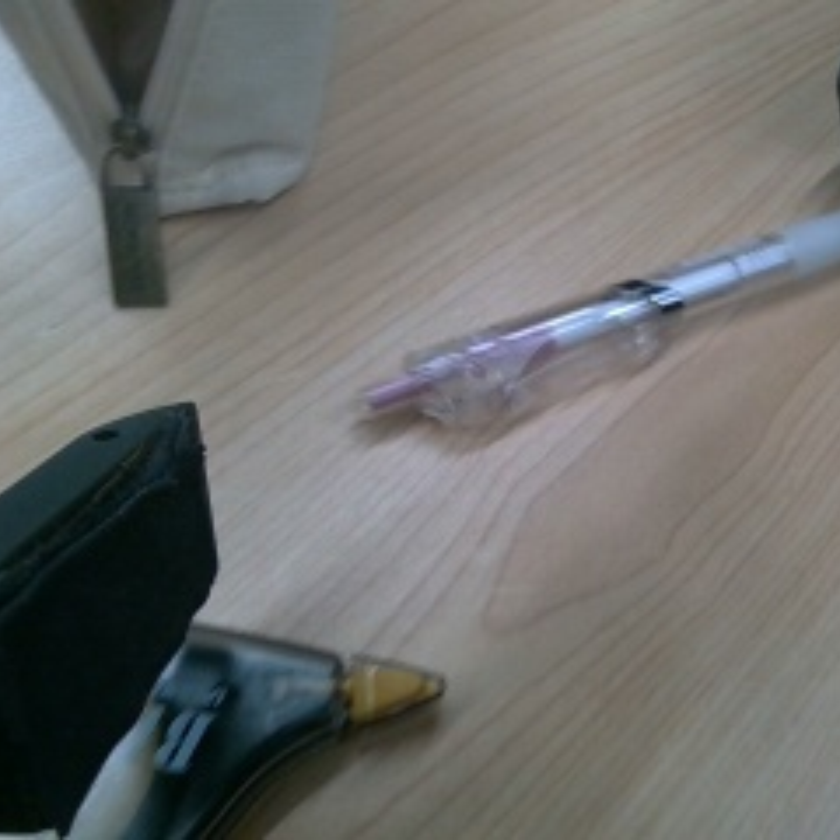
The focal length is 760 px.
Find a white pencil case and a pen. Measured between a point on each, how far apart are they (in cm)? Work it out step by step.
White pencil case: pixel (180, 78), depth: about 12.7 cm
Pen: pixel (495, 376), depth: about 14.5 cm
Difference across the image: about 7.2 cm
Depth difference = 14.5 - 12.7 = 1.8 cm
Total distance = sqrt(difference across the image^2 + depth difference^2) = sqrt(7.2^2 + 1.8^2) = 7.4 cm
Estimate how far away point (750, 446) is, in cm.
14.5
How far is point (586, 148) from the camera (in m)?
0.184
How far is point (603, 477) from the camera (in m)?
0.137
